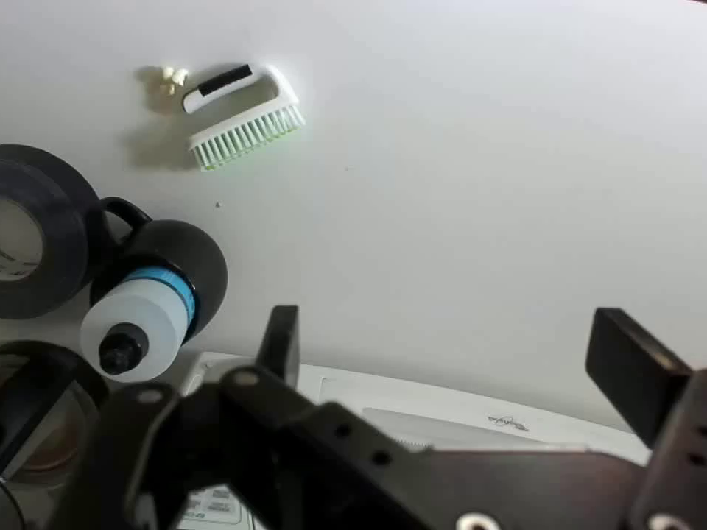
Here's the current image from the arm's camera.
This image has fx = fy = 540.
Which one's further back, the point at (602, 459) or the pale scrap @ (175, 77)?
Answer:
pale scrap @ (175, 77)
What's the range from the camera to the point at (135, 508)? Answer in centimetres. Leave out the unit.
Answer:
8.0
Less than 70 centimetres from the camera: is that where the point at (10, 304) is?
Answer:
yes
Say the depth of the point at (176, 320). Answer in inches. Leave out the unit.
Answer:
14.7
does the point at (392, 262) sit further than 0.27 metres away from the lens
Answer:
yes
